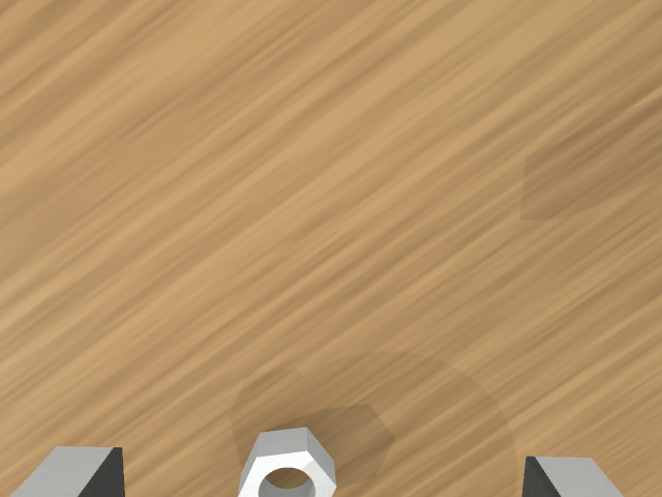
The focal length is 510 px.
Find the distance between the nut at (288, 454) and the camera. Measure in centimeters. 14.8
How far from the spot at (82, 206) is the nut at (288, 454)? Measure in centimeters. 9.3
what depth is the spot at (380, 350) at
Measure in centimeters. 15.9
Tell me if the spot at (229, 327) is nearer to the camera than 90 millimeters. nope
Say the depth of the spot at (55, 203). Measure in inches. 5.7
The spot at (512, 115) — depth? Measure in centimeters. 14.8
